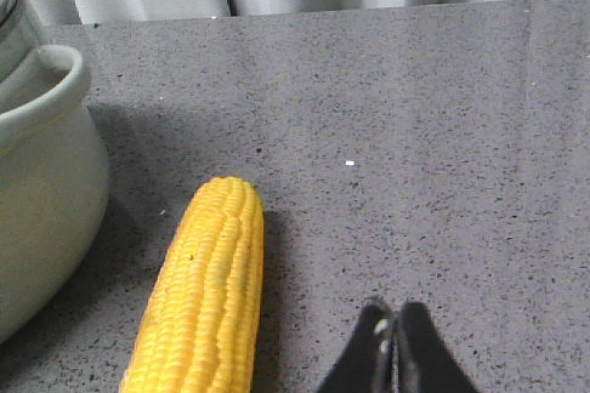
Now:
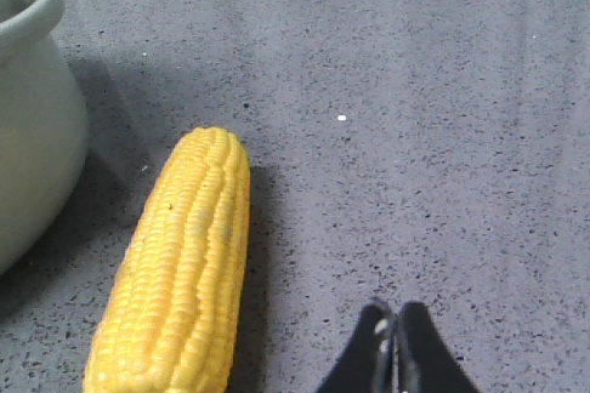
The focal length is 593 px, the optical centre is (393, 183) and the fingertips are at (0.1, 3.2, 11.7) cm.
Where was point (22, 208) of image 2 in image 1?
[50, 257]
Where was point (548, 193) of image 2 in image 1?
[546, 240]
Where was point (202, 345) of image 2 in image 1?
out of view
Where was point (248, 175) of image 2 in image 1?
[262, 223]
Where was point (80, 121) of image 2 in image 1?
[104, 171]
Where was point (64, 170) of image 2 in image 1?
[88, 220]
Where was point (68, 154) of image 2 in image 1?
[92, 205]
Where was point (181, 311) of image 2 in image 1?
[203, 360]
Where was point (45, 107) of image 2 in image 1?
[73, 161]
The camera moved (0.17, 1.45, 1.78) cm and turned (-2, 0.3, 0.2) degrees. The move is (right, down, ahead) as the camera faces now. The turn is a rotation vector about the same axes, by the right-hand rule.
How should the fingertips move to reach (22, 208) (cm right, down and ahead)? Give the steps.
In image 1: (50, 257)
Lens distortion: small
With the camera's turn undone = (50, 257) rotated by (2, -0.3, -0.2) degrees = (47, 237)
Shift in y = 237 - 208 = 29 px
Pixels from centre = 237 - 183 = 54 px
Depth = (focal length · move down - pixels from centre · move ahead) / shift = (593 · 1.45 - 54 · 1.78) / 29 = (859.85 - 96.12) / 29 = 763.73 / 29 = 26.3 cm
Right of the camera ≈ -16.3 cm
Down from the camera ≈ 1.1 cm
Offset = (right, down, depth) - fingertips = (-16.3, 1.1, 26.3) - (0.1, 3.2, 11.7) = (-16.4, -2.1, 14.6) cm
Between the fingers? no
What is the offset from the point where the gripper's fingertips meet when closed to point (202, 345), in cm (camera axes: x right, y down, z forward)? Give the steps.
In image 1: out of view, so can't triangulate
Estimated depth ≈ 21.0 cm
Right of the camera = (x - centre x) · depth / focal length = (202 - 393) · 21.0 / 593 = -6.8 cm
Down from the camera = (y - centre y) · depth / focal length = (345 - 183) · 21.0 / 593 = 5.7 cm
Offset = (right, down, depth) - fingertips = (-6.8, 5.7, 21.0) - (0.1, 3.2, 11.7) = (-6.9, 2.5, 9.3) cm
Between the fingers? no
